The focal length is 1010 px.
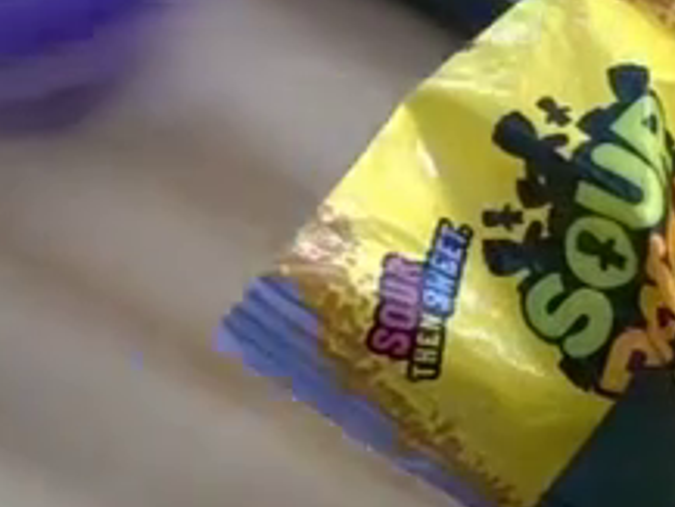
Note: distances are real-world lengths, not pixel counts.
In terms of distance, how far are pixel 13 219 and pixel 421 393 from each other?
236 millimetres

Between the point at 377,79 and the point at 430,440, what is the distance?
24.5cm

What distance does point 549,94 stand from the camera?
115 millimetres

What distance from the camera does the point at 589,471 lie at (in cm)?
7.6

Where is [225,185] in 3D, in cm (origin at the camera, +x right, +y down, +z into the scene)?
(-3.2, -2.1, 33.0)

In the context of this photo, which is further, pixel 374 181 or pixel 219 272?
pixel 219 272

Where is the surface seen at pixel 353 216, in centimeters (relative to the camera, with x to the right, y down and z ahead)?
(0.2, -0.4, 11.4)

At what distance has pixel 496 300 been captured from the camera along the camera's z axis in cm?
10.9

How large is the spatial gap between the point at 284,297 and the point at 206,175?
22.2 centimetres

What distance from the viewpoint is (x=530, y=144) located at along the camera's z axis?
11.3cm

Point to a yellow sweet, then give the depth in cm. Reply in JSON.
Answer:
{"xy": [555, 272], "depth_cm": 10.9}

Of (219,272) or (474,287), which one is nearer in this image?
(474,287)

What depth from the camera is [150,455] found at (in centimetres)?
31.0

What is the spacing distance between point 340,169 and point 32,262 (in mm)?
92

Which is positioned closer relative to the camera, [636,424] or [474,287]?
[636,424]

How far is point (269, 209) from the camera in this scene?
1.081ft

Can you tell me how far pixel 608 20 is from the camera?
118mm

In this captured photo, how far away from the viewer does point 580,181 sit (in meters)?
0.110
